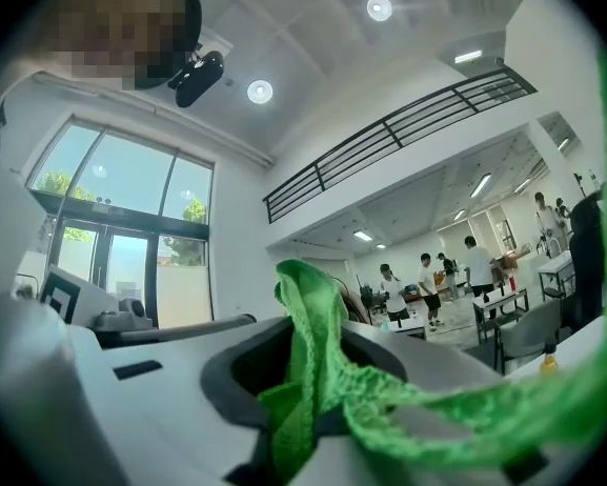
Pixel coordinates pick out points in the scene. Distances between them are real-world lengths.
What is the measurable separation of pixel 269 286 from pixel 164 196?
2.650 m

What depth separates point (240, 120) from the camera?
298.2cm

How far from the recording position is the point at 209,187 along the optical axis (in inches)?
120.83

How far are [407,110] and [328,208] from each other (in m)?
2.282

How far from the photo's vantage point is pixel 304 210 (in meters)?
2.834

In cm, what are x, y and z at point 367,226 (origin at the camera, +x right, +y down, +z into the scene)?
(170.6, -43.2, 404.2)

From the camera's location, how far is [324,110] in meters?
3.030

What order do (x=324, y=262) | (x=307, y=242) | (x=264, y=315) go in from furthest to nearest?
1. (x=324, y=262)
2. (x=307, y=242)
3. (x=264, y=315)

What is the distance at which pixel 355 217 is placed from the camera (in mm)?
3377

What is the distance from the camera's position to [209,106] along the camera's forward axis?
246.2cm

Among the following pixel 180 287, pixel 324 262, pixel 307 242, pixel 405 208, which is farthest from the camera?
pixel 324 262

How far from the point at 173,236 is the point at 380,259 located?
6645mm

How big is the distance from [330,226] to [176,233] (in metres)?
3.103

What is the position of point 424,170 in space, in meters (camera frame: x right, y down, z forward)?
(1.635, -0.970, 1.727)

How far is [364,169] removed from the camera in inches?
86.79

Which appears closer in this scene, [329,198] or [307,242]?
[329,198]

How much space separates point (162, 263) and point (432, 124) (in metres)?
4.823

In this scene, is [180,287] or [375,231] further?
[375,231]

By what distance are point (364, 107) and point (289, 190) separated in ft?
7.814

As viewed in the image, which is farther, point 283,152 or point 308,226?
point 283,152

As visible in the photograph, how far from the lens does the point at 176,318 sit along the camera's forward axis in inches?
77.00

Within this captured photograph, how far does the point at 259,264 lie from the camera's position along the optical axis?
3.155 metres

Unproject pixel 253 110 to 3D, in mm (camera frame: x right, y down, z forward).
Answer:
(-1128, -2927, 2830)
